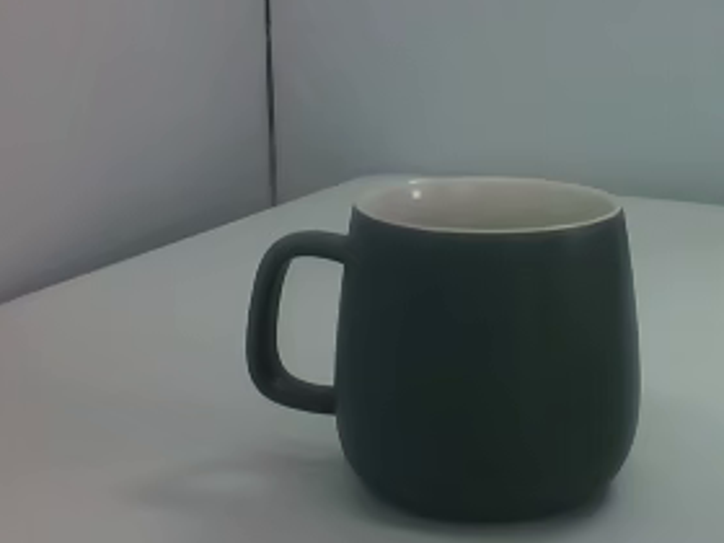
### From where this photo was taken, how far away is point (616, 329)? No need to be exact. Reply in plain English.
In camera coordinates, point (616, 329) has a depth of 46 cm.

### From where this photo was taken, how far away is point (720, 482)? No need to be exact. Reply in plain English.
In camera coordinates, point (720, 482) has a depth of 48 cm.

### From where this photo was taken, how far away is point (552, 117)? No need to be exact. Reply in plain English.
In camera coordinates, point (552, 117) has a depth of 87 cm.

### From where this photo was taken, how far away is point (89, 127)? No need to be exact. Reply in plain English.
In camera coordinates, point (89, 127) has a depth of 75 cm.

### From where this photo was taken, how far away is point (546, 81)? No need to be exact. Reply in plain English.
In camera coordinates, point (546, 81) has a depth of 86 cm.

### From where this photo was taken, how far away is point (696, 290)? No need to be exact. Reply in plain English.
In camera coordinates, point (696, 290) has a depth of 70 cm.

